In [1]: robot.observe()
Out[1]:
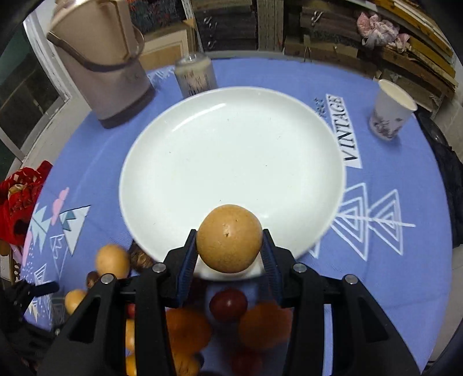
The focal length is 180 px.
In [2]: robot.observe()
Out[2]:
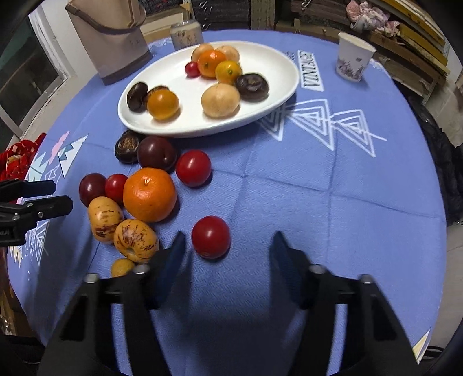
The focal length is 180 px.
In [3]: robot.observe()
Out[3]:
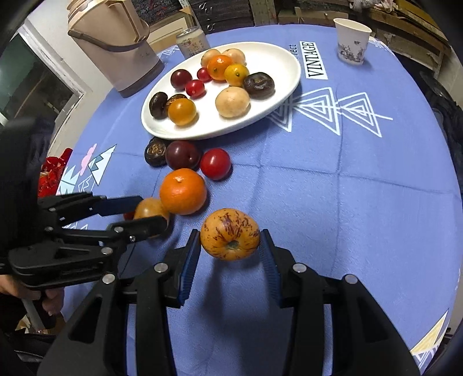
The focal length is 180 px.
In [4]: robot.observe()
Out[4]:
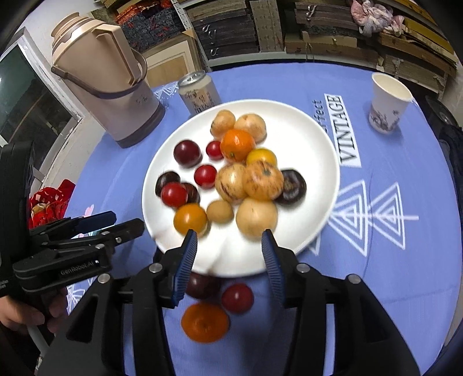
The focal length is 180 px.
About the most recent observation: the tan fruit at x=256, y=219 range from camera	0.168 m
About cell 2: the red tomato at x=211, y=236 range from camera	0.121 m
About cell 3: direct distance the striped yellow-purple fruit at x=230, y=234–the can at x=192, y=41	0.383 m
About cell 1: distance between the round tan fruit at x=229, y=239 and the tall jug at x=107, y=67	0.339 m
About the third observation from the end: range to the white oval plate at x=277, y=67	0.216 m
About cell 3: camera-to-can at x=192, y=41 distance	0.267 m
